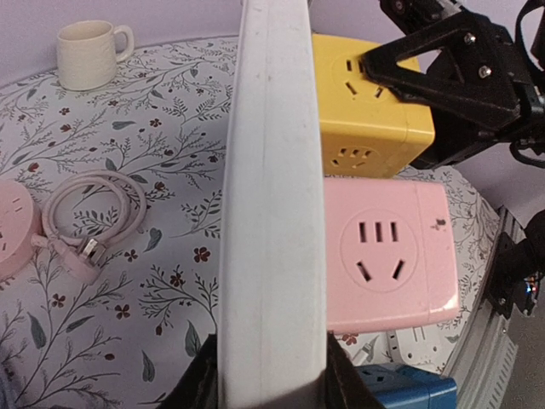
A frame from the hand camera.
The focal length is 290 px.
est. distance the socket strip at x=272, y=195 to the spot at pixel x=491, y=104 ... 113 millimetres.
line length the spot at pixel x=515, y=172 to the spot at pixel x=330, y=193 ... 641 millimetres.
the spot at pixel x=515, y=172 camera range ... 479 millimetres.
line length the spot at pixel x=129, y=328 to the spot at pixel x=49, y=342 ... 76 millimetres.
